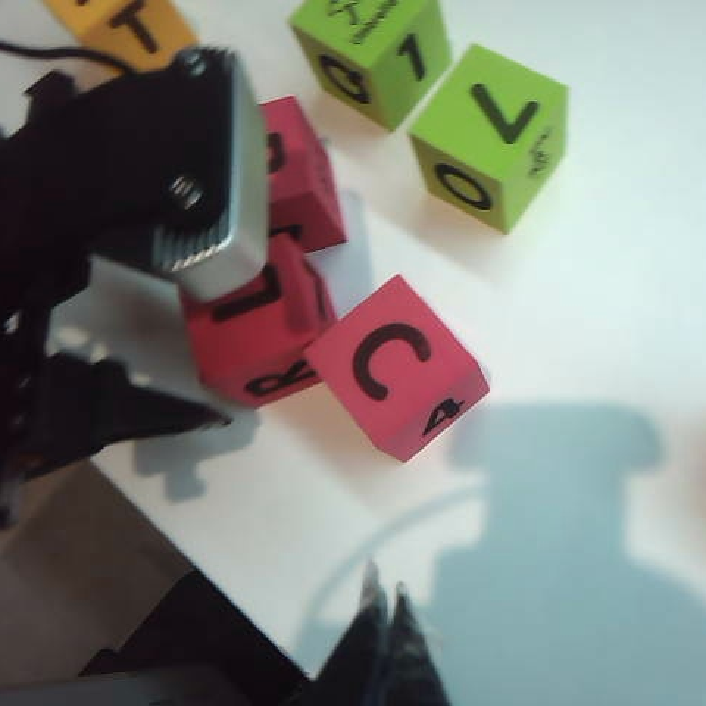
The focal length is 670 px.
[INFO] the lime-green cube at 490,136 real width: 0.07m
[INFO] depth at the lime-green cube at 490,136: 0.28m
